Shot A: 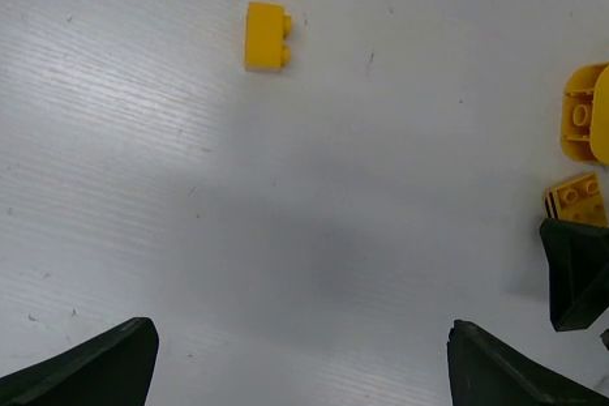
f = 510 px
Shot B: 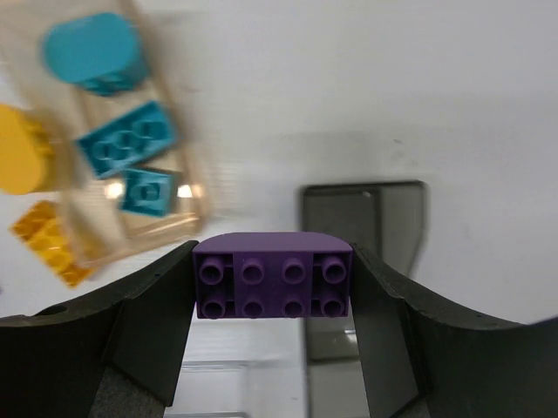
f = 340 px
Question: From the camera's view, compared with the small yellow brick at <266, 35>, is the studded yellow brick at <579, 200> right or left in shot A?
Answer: right

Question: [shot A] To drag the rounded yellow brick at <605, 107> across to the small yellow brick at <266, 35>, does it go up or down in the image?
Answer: up

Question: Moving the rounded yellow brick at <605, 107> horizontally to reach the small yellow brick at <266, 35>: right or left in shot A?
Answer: left

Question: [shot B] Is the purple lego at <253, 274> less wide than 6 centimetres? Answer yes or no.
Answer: yes

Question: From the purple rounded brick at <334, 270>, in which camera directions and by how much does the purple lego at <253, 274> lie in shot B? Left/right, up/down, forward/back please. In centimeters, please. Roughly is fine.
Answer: left by 3 centimetres, then down by 0 centimetres, then back by 0 centimetres

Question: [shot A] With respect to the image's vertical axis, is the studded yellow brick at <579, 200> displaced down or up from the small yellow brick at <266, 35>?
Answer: down

